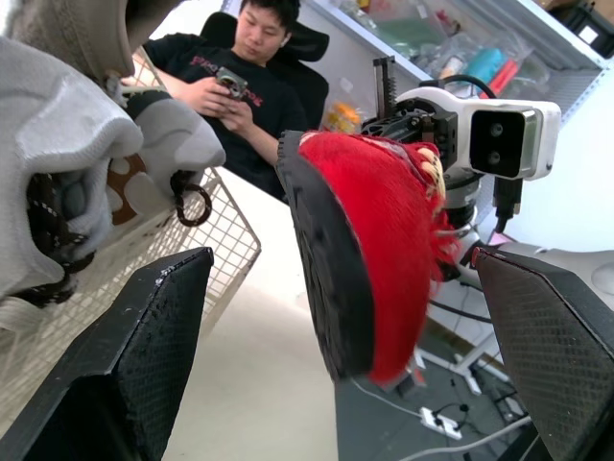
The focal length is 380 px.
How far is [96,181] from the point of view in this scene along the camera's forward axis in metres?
0.157

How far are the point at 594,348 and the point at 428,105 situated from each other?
0.226m

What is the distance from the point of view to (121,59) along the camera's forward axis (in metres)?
0.212

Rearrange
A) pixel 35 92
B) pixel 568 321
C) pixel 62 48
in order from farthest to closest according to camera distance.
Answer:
pixel 62 48 > pixel 35 92 > pixel 568 321

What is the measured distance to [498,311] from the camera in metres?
0.090

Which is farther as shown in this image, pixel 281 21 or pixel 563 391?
pixel 281 21

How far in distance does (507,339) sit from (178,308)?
0.074 meters

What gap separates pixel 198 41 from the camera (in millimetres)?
1211

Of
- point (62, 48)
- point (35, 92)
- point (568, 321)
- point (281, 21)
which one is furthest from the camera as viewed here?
point (281, 21)

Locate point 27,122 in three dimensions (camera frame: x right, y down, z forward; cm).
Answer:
(-9.1, -3.4, 12.2)

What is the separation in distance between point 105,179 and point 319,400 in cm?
33.3

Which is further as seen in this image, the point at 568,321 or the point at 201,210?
the point at 201,210

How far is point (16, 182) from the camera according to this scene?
0.119m

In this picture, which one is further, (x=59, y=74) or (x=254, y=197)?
(x=254, y=197)

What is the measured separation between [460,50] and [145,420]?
1.693 meters

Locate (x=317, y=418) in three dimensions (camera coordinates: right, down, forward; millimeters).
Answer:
(12, 193, 379)

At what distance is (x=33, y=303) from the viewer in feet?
0.446

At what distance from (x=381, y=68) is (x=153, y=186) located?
172 mm

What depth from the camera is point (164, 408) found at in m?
0.071

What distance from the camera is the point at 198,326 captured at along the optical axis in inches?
3.59

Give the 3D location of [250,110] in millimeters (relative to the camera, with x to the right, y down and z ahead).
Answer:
(-155, -331, 1067)

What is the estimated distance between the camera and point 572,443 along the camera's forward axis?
0.216ft

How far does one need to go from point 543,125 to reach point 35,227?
25.2 centimetres
